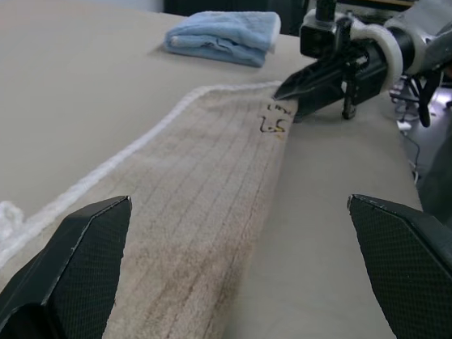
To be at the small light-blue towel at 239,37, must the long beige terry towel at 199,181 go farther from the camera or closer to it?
Farther

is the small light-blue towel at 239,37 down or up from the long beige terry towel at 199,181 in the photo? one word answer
Up

